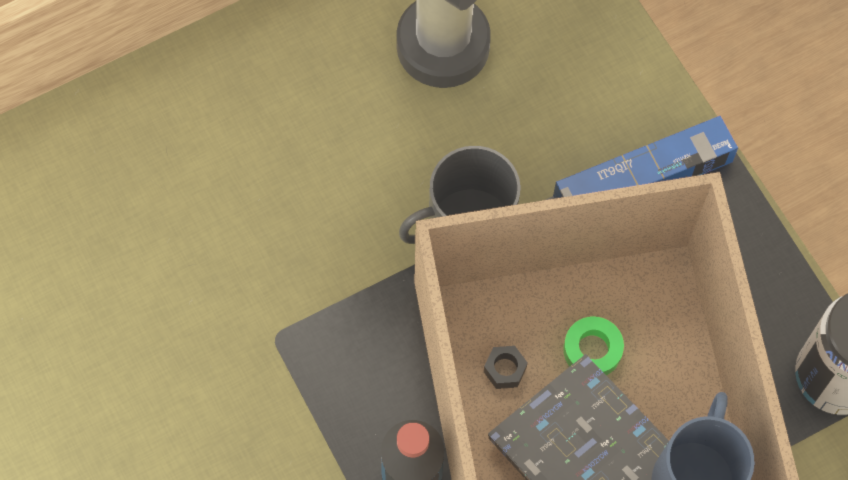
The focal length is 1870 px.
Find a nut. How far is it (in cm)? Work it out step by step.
Position in the image: (511, 356)
Edge pixels: (495, 387), (515, 346)
Span in the image = √((515 - 495)² + (387 - 346)²) = 46 px
True span ≈ 4.8 cm
Depth = focal length · true span / span in the image = 1870 · 4.8 / 46 = 195.1 cm
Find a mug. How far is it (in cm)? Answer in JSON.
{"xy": [707, 449], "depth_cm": 182.8}
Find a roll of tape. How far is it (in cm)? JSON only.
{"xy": [600, 331], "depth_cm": 191.9}
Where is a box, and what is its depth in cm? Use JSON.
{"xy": [658, 161], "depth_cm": 197.1}
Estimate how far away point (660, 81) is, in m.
2.049
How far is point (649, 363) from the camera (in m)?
1.926
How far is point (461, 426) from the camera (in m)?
1.726
